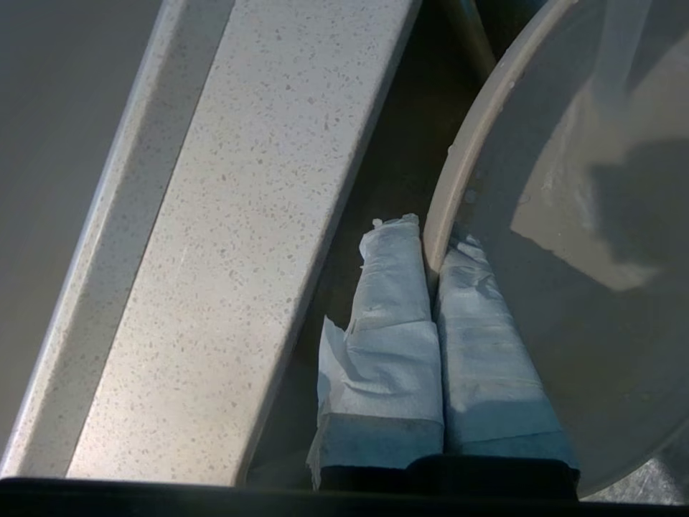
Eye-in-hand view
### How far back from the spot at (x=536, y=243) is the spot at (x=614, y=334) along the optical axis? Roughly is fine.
0.03 metres

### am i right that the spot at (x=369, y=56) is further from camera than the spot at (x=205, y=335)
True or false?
false

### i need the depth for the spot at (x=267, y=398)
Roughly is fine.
0.33 metres

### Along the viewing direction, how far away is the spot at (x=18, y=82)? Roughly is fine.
0.31 metres

